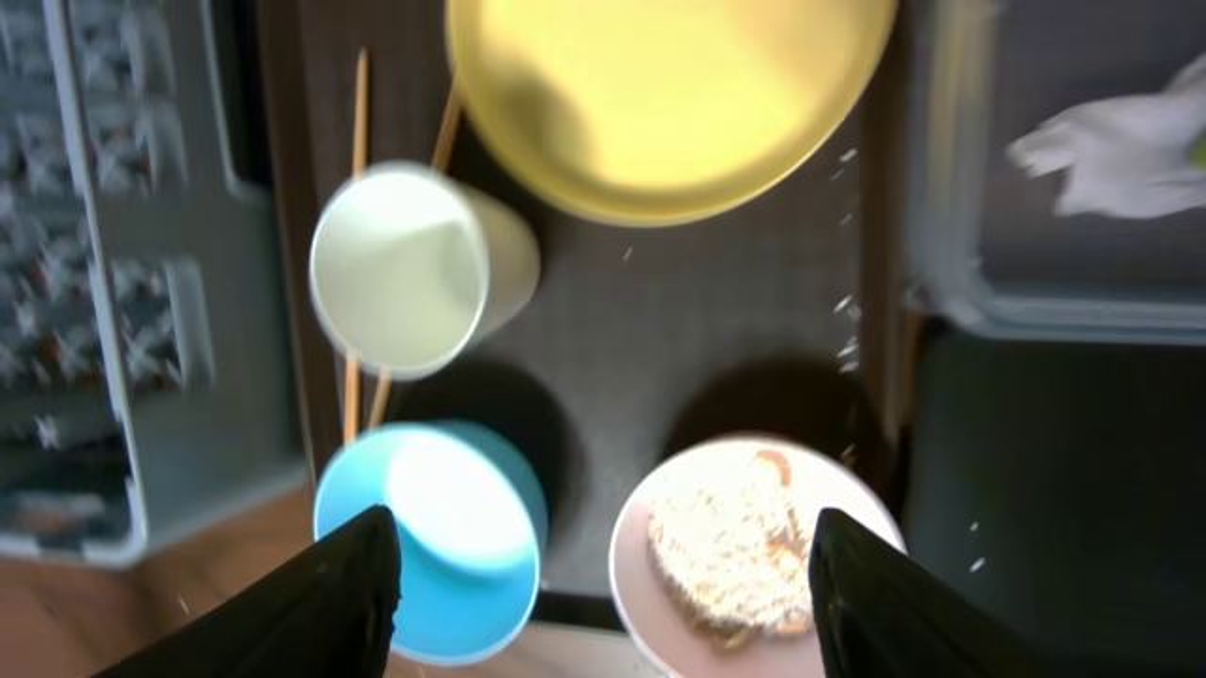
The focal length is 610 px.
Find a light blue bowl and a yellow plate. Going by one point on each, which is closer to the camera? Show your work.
Light blue bowl: pixel (441, 469), depth ≈ 32.8 cm
Yellow plate: pixel (651, 104), depth ≈ 27.5 cm
Compare the depths: 27.5 < 32.8
Answer: yellow plate
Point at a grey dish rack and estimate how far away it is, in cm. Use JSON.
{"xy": [153, 434], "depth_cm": 27.1}
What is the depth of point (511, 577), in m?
0.324
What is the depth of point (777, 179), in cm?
25.6
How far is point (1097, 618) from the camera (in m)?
0.259
